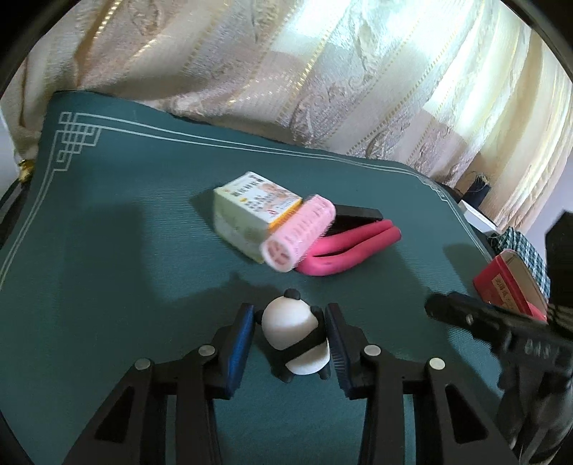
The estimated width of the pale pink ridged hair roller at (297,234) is 2.6 cm.
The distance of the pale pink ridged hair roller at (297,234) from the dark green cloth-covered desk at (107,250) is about 15.7 cm.
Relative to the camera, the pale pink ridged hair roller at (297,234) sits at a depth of 14.1 cm.
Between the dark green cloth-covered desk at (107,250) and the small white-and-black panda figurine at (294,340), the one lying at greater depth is the dark green cloth-covered desk.
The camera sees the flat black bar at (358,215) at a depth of 20.7 cm.
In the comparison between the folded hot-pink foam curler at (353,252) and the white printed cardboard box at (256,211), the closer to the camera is the white printed cardboard box.
